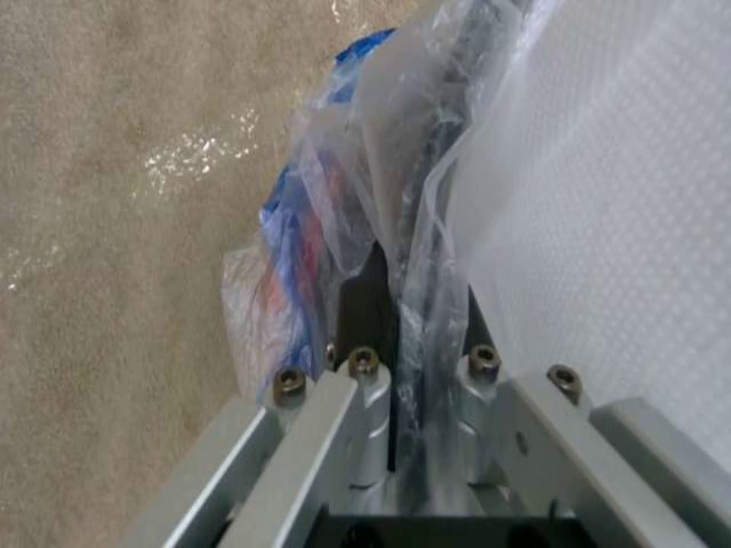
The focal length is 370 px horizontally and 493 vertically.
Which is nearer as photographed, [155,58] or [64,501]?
[64,501]

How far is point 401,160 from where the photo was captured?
0.432ft

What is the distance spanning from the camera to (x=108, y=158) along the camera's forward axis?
37.7 cm

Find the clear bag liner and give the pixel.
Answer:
(412, 250)

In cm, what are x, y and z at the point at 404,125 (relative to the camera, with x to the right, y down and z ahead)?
(1.4, -4.0, 13.3)

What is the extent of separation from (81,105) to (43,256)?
118 millimetres

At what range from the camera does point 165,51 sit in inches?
15.96

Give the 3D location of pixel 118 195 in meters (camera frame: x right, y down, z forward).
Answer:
(-0.250, -0.059, 0.379)

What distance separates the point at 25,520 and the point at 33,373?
0.324 ft

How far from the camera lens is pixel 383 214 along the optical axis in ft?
0.436

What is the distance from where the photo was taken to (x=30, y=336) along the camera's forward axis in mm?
345

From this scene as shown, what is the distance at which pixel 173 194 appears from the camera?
0.399 metres

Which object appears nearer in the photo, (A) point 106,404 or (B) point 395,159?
(B) point 395,159

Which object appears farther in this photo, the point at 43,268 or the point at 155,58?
the point at 155,58

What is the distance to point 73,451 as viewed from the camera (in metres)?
0.352

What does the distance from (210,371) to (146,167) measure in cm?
17.5

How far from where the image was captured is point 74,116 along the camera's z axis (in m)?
0.368

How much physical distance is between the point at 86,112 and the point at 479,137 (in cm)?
40.8
